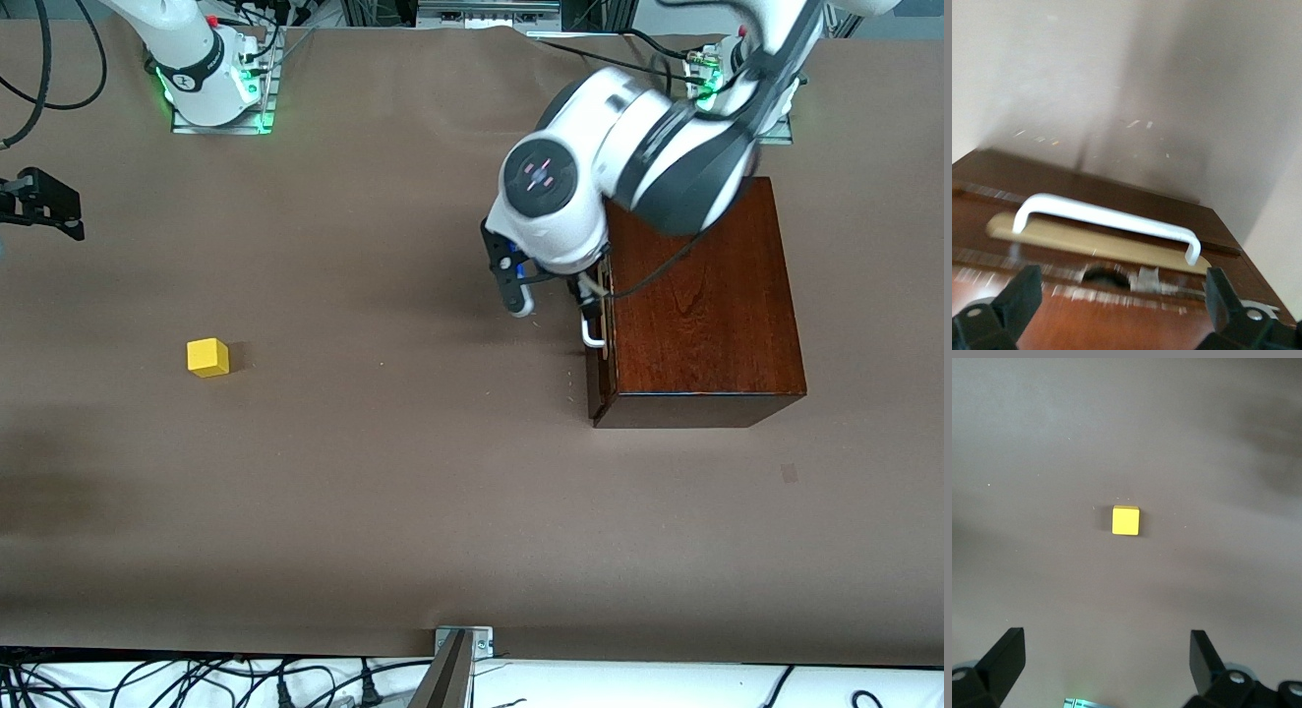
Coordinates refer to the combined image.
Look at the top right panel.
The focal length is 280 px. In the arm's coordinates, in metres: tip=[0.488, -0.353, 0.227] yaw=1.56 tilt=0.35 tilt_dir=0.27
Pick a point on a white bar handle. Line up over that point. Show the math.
White bar handle: pixel (1107, 219)
Spot straight below the gripper: (1112, 216)
Error right in the image ≈ -0.005 m
Error up in the image ≈ -0.001 m
Image right, in the arm's axes = (cos(yaw), sin(yaw)) = (cos(1.56), sin(1.56)) = (0.011, 1.000)
Image up, in the arm's axes = (-sin(yaw), cos(yaw)) = (-1.000, 0.011)
Move = error right × image right + error up × image up = -0.005 × (0.011, 1.000) + (-0.001) × (-1.000, 0.011) = (0.001, -0.005) m
Goal = tip + move = (0.488, -0.353) + (0.001, -0.005) = (0.489, -0.358) m
Length of the move = √(0.001² + (-0.005)²) = 0.005 m
Lined up before moving (within 0.02 m)? 0.005 < 0.02, so yes
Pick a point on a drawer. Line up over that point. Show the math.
Drawer: pixel (1089, 240)
Spot straight below the gripper: (1112, 216)
Error right in the image ≈ -0.022 m
Error up in the image ≈ -0.021 m
Image right, in the arm's axes = (cos(yaw), sin(yaw)) = (cos(1.56), sin(1.56)) = (0.011, 1.000)
Image up, in the arm's axes = (-sin(yaw), cos(yaw)) = (-1.000, 0.011)
Move = error right × image right + error up × image up = -0.022 × (0.011, 1.000) + (-0.021) × (-1.000, 0.011) = (0.021, -0.022) m
Goal = tip + move = (0.488, -0.353) + (0.021, -0.022) = (0.509, -0.375) m
Length of the move = √(0.021² + (-0.022)²) = 0.030 m
Lined up before moving (within 0.02 m)? 0.030 ≥ 0.02, so no
